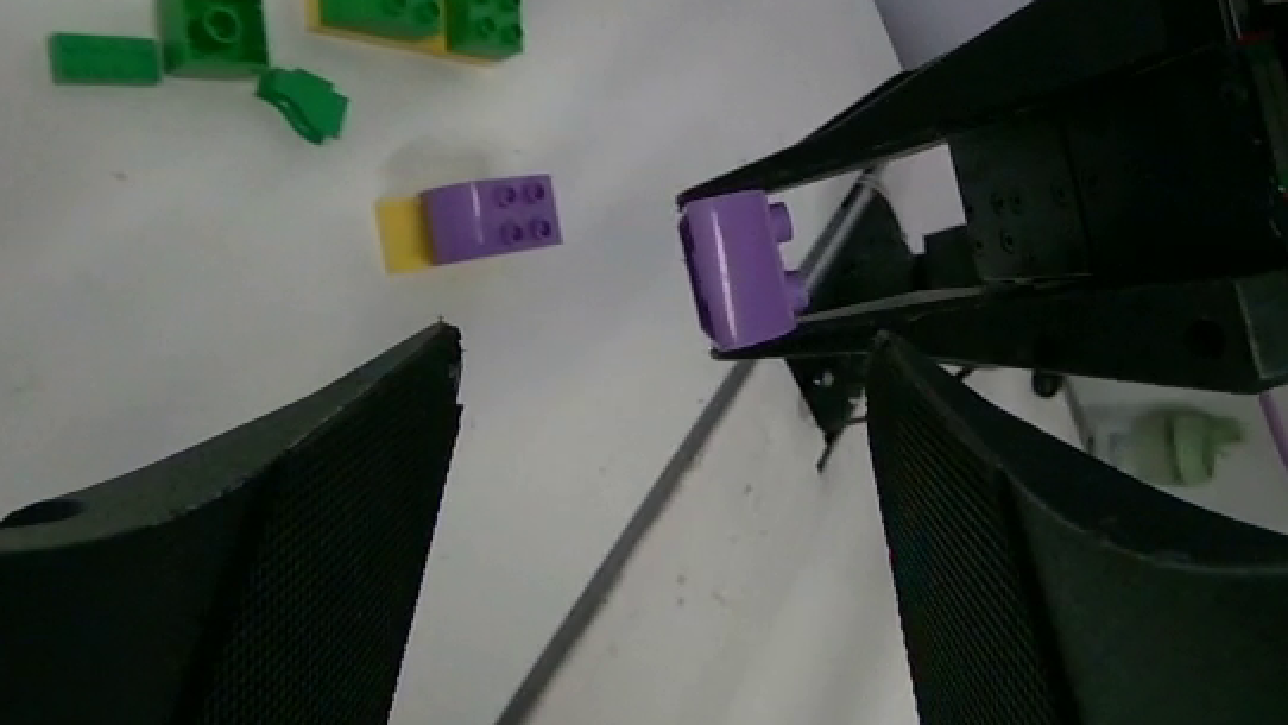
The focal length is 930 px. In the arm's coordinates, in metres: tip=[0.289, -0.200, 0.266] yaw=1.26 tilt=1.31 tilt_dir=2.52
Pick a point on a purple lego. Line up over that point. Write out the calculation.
Purple lego: at (749, 298)
Going straight down, the gripper lands at: (101, 415)
Gap right in the image ~ 0.048 m
Gap up in the image ~ 0.018 m
Image right, in the arm's axes = (cos(yaw), sin(yaw)) = (cos(1.26), sin(1.26)) = (0.306, 0.952)
Image up, in the arm's axes = (-sin(yaw), cos(yaw)) = (-0.952, 0.306)
Move = gap right * image right + gap up * image up = 0.048 * (0.306, 0.952) + 0.018 * (-0.952, 0.306) = (-0.002, 0.051) m
New position = tip + move = (0.289, -0.200) + (-0.002, 0.051) = (0.287, -0.149) m
Distance to move = sqrt((-0.002)**2 + 0.051**2) = 0.051 m
Lined up before moving (within 0.02 m)? 0.051 >= 0.02, so no
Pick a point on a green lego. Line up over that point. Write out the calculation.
Green lego: at (210, 22)
Going straight down, the gripper lands at: (101, 415)
Gap right in the image ~ 0.006 m
Gap up in the image ~ 0.145 m
Image right, in the arm's axes = (cos(yaw), sin(yaw)) = (cos(1.26), sin(1.26)) = (0.306, 0.952)
Image up, in the arm's axes = (-sin(yaw), cos(yaw)) = (-0.952, 0.306)
Move = gap right * image right + gap up * image up = 0.006 * (0.306, 0.952) + 0.145 * (-0.952, 0.306) = (-0.136, 0.050) m
New position = tip + move = (0.289, -0.200) + (-0.136, 0.050) = (0.153, -0.150) m
Distance to move = sqrt((-0.136)**2 + 0.050**2) = 0.145 m
Lined up before moving (within 0.02 m)? 0.145 >= 0.02, so no
